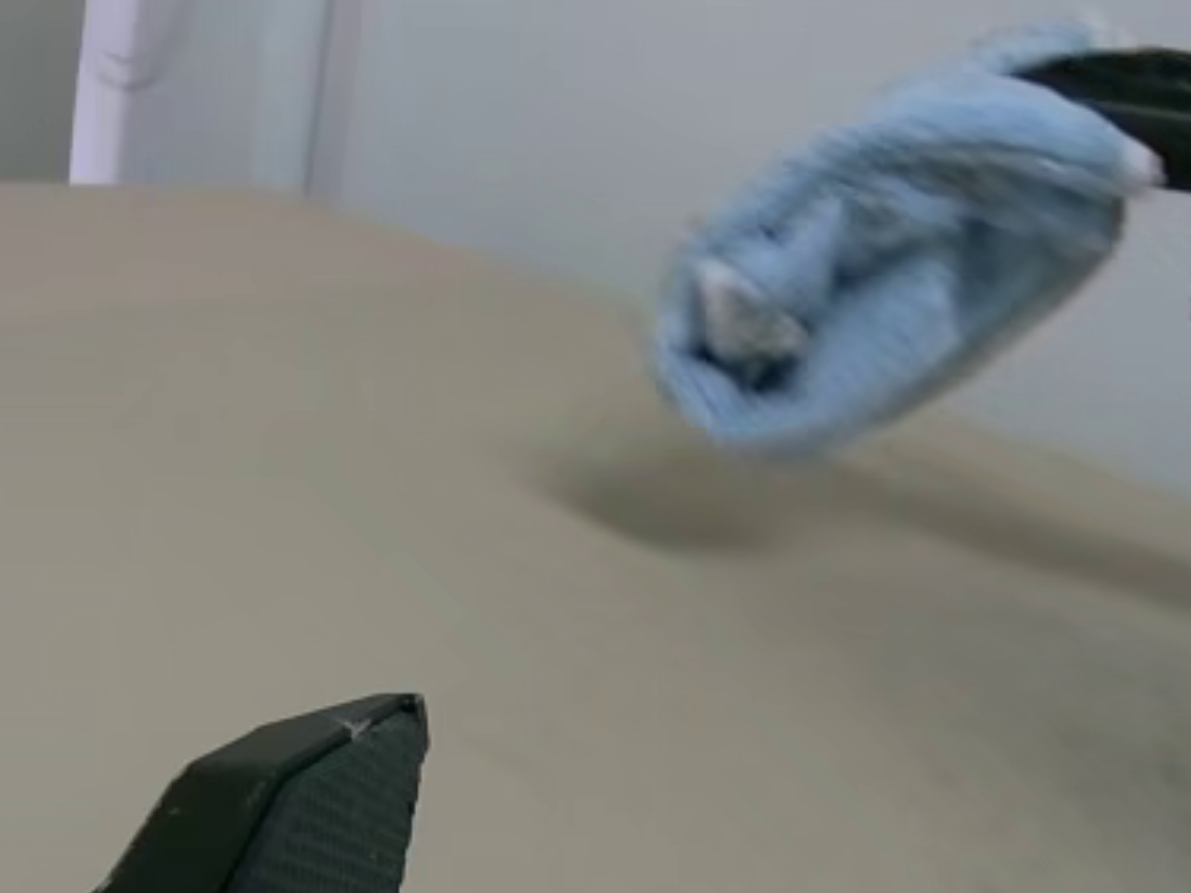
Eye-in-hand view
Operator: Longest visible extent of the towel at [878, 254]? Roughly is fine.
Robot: It's 14 centimetres long.
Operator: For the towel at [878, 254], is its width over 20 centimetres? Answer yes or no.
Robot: No.
